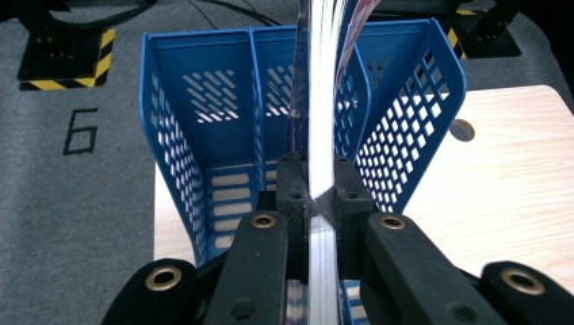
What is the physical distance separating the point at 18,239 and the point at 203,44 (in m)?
1.200

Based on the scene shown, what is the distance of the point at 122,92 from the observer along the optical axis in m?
1.296

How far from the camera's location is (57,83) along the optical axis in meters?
1.273

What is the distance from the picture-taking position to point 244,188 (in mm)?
465

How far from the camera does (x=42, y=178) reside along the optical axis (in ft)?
3.621

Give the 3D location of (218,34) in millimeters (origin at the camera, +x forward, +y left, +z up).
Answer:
(244, 57, 107)

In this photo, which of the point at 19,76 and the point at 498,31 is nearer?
the point at 19,76

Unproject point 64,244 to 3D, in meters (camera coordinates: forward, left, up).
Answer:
(1.010, 0.771, -0.283)

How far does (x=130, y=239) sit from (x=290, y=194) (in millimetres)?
1128

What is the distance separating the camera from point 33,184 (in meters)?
1.091

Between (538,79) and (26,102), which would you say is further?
(538,79)

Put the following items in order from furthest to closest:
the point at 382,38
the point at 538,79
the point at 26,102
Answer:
1. the point at 538,79
2. the point at 26,102
3. the point at 382,38

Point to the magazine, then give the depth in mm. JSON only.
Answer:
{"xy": [322, 102], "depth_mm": 93}

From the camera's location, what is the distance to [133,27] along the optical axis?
4.807 ft

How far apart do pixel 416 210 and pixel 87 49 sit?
1555 mm

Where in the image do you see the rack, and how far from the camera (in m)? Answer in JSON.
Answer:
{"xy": [205, 142], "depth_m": 0.397}

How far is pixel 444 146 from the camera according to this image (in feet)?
1.753

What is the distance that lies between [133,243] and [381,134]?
38.39 inches

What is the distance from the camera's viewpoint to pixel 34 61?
129.2cm
